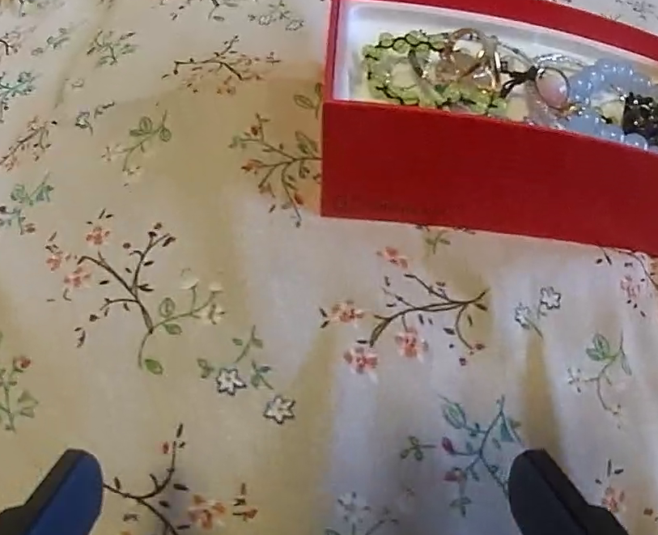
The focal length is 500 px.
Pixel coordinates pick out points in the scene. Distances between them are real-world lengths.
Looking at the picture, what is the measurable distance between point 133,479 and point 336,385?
7.1 centimetres

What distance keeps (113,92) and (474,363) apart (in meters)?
0.21

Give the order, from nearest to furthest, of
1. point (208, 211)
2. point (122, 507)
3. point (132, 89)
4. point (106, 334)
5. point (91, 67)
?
1. point (122, 507)
2. point (106, 334)
3. point (208, 211)
4. point (132, 89)
5. point (91, 67)

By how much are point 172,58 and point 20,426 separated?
0.623ft

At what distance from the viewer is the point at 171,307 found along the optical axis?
0.17 m

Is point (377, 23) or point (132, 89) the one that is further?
point (132, 89)

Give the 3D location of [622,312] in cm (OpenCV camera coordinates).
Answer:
(11.8, 1.5, 17.4)

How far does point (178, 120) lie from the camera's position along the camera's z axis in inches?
8.36

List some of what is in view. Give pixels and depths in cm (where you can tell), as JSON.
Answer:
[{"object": "dark charm", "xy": [647, 114], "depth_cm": 16.9}, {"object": "green bead bracelet", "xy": [395, 65]}, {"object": "red box", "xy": [517, 186], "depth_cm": 16.4}, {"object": "pale blue bead bracelet", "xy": [605, 90]}]

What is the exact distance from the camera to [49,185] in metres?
0.20

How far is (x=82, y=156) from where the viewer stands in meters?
0.21

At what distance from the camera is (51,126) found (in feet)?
0.74

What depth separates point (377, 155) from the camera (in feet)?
0.52

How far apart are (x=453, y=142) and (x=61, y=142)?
0.18m

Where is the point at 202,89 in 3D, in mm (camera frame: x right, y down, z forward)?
(-58, -85, 220)

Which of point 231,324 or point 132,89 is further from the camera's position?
point 132,89

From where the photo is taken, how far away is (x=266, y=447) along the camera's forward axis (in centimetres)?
14.3

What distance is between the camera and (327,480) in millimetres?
137
